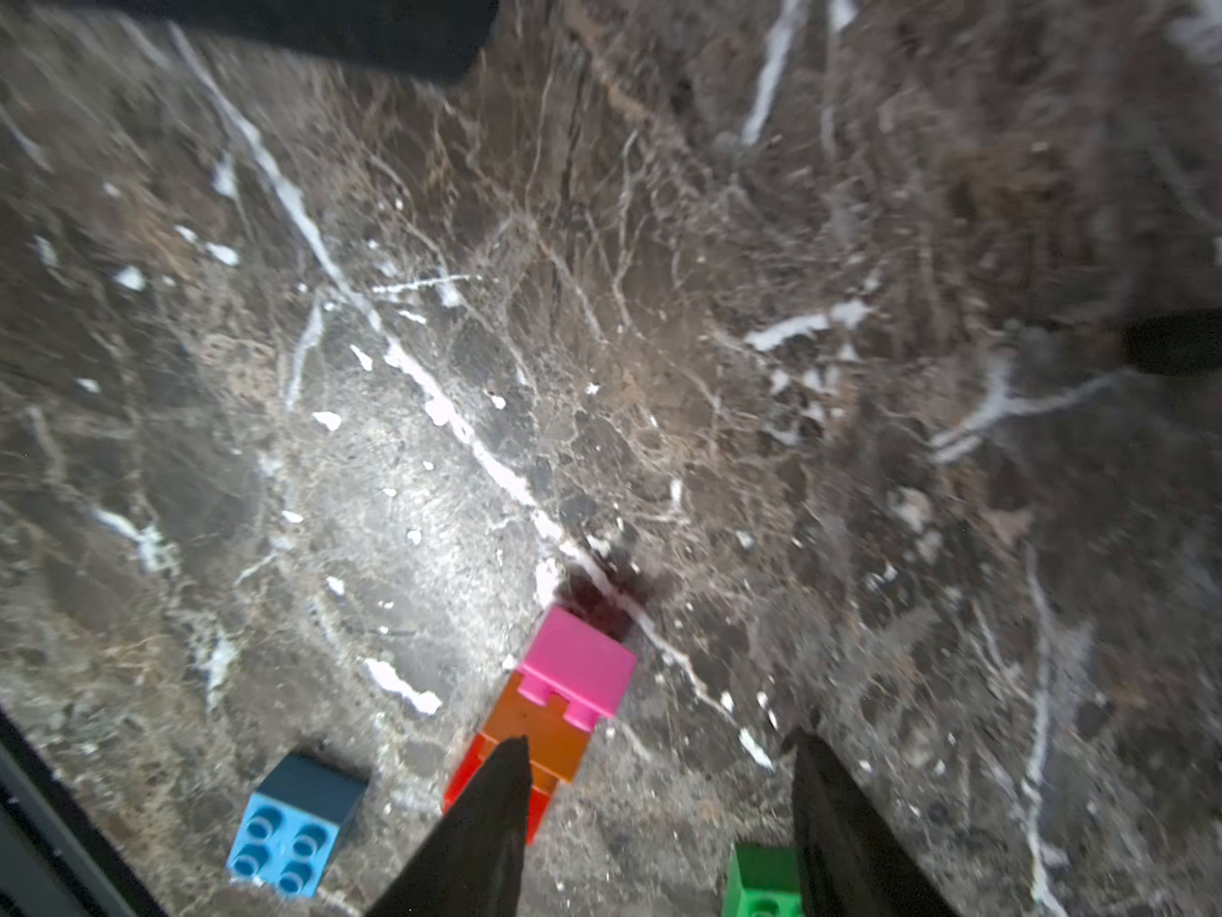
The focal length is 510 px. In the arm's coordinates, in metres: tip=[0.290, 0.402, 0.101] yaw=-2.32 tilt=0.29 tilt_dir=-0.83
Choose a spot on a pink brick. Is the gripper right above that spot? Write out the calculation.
Pink brick: at (579, 663)
Going straight down, the gripper lands at: (648, 577)
Offset right in the image ≈ -0.021 m
Offset up in the image ≈ -0.014 m
Image right, in the arm's axes = (cos(yaw), sin(yaw)) = (cos(-2.32), sin(-2.32)) = (-0.681, -0.732)
Image up, in the arm's axes = (-sin(yaw), cos(yaw)) = (0.732, -0.681)
Move = offset right × image right + offset up × image up = -0.021 × (-0.681, -0.732) + (-0.014) × (0.732, -0.681) = (0.004, 0.025) m
Goal = tip + move = (0.290, 0.402) + (0.004, 0.025) = (0.294, 0.427) m
Length of the move = √(0.004² + 0.025²) = 0.025 m
Lined up (within 0.02 m)? 0.025 ≥ 0.02, so no
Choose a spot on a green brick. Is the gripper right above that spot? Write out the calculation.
Green brick: at (777, 889)
Going straight down, the gripper lands at: (648, 577)
Offset right in the image ≈ 0.049 m
Offset up in the image ≈ -0.109 m
Image right, in the arm's axes = (cos(yaw), sin(yaw)) = (cos(-2.32), sin(-2.32)) = (-0.681, -0.732)
Image up, in the arm's axes = (-sin(yaw), cos(yaw)) = (0.732, -0.681)
Move = offset right × image right + offset up × image up = 0.049 × (-0.681, -0.732) + (-0.109) × (0.732, -0.681) = (-0.113, 0.038) m
Goal = tip + move = (0.290, 0.402) + (-0.113, 0.038) = (0.177, 0.440) m
Length of the move = √((-0.113)² + 0.038²) = 0.119 m
Lined up (within 0.02 m)? 0.119 ≥ 0.02, so no
